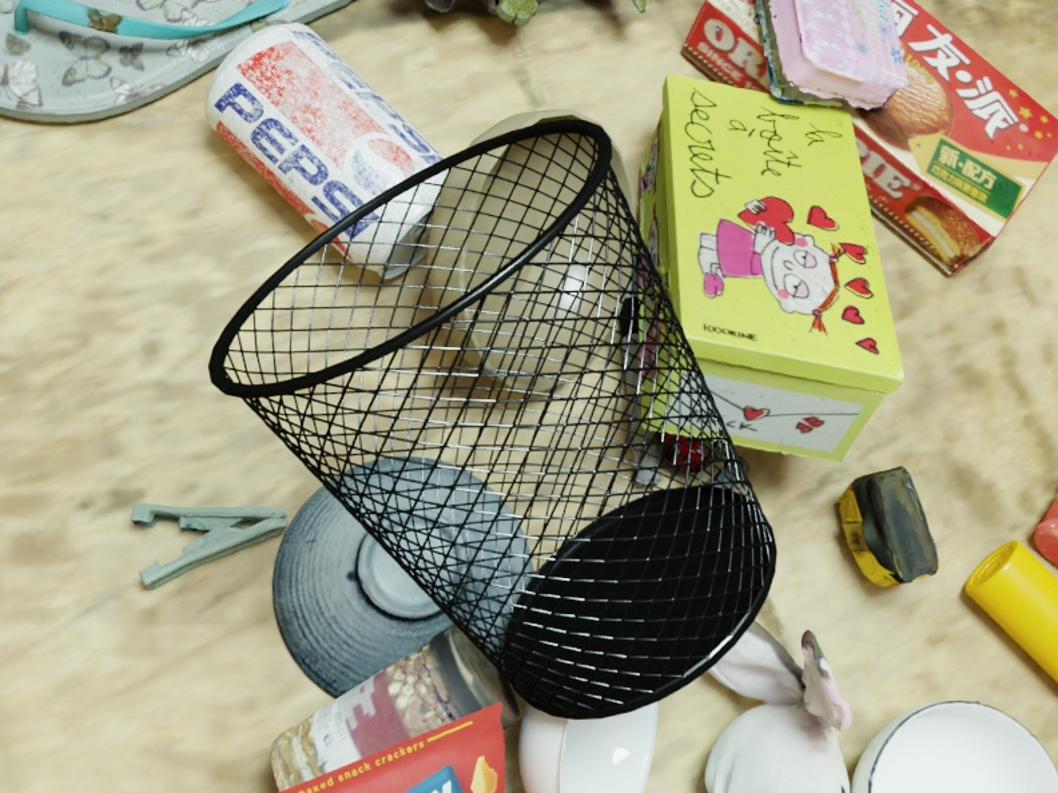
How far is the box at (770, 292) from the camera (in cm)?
68.6
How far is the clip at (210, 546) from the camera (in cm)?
62.4
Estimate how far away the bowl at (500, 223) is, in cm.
67.0
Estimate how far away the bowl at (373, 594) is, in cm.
62.5
